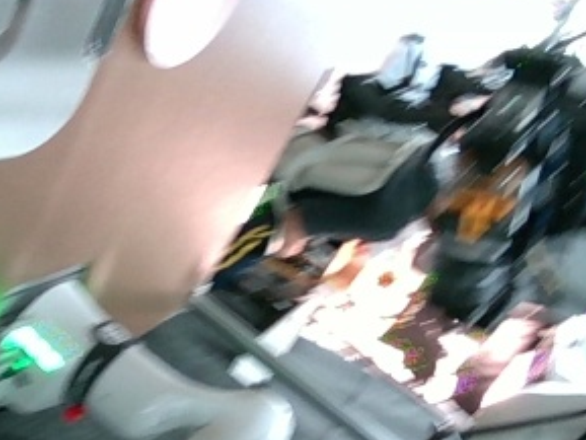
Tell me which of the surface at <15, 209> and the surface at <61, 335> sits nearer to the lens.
The surface at <15, 209>.

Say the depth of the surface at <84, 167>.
Approx. 100.2 cm.

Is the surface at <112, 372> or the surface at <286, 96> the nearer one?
The surface at <112, 372>.

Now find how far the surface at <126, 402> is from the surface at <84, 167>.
Approx. 31.8 cm.

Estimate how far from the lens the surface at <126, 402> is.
Approx. 103.0 cm.

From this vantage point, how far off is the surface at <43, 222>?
Approx. 98.7 cm.

